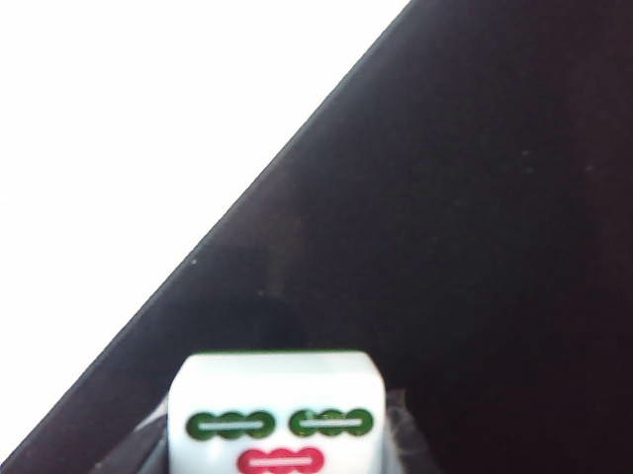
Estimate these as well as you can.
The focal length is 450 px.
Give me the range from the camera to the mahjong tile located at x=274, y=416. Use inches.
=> 3.7 inches.
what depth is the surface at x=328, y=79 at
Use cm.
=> 11.7 centimetres.
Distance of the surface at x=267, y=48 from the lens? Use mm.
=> 121 millimetres.
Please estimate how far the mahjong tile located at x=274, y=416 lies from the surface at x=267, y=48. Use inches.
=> 3.6 inches.
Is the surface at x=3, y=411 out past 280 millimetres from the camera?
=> Nope.
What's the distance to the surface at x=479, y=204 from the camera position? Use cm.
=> 10.8 centimetres.
